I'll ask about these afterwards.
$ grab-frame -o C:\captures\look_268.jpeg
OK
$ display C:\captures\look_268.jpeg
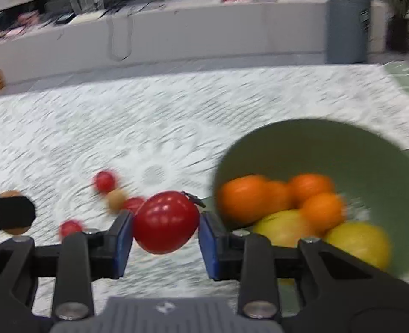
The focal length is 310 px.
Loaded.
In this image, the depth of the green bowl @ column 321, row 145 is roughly 32 centimeters.
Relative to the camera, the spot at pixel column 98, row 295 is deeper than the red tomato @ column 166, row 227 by 14 centimeters.
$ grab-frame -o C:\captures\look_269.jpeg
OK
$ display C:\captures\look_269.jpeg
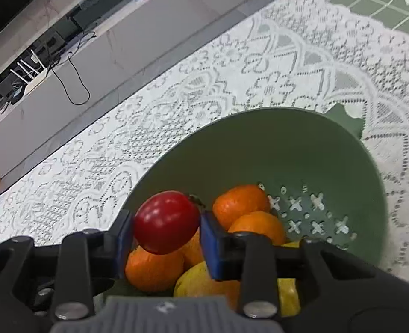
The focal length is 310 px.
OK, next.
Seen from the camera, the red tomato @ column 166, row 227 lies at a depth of 13 centimeters.
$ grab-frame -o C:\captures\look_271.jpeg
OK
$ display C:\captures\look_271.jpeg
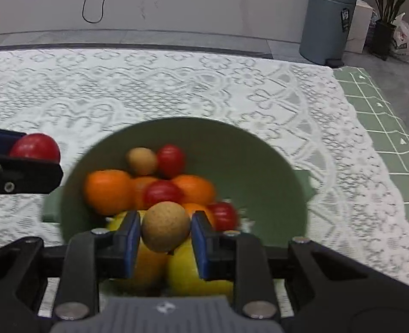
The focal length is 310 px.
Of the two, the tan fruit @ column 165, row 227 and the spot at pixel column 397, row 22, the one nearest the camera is the tan fruit @ column 165, row 227.
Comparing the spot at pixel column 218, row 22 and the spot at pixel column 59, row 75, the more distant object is the spot at pixel column 218, row 22.
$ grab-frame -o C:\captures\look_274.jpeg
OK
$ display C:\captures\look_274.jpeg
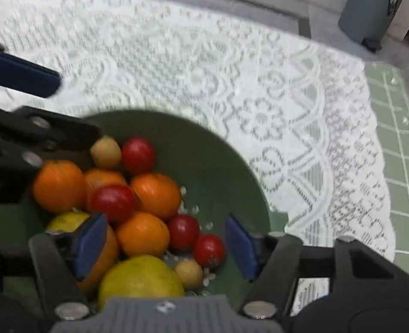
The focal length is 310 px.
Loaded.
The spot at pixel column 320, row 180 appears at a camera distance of 35 centimeters.
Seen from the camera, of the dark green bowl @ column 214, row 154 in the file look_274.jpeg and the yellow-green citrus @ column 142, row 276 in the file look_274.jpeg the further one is the dark green bowl.
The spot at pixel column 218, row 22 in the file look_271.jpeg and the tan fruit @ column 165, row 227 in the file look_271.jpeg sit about 170 centimeters from each other.
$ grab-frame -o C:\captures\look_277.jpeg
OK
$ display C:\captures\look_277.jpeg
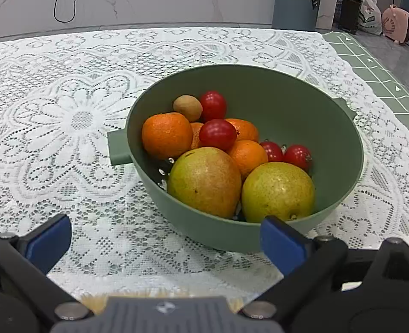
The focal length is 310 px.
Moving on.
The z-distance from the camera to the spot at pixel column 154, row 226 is 28 centimeters.
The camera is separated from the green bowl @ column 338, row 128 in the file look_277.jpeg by 28 centimeters.
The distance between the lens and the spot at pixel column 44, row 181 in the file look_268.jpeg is 40 centimeters.
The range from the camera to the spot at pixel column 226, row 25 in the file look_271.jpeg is 164 centimeters.
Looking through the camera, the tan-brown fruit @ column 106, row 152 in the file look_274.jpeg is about 25 centimeters away.
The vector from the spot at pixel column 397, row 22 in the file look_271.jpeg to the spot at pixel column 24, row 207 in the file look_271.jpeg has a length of 216 centimeters.
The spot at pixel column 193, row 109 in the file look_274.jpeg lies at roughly 38 centimeters from the camera.
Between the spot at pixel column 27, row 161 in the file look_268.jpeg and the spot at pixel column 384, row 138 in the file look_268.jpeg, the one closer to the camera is the spot at pixel column 384, row 138 in the file look_268.jpeg.
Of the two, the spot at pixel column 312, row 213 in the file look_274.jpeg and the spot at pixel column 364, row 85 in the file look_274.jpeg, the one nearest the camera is the spot at pixel column 312, row 213 in the file look_274.jpeg.
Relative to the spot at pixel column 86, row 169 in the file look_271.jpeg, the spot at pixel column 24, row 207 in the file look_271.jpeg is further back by 5 centimeters.
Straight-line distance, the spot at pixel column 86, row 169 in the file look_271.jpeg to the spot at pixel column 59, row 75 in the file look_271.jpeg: 33 centimeters.
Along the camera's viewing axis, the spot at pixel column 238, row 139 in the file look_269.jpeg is 26 centimeters out.
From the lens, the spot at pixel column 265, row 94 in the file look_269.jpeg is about 38 centimeters away.
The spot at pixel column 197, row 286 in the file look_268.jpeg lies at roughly 27 centimeters from the camera.
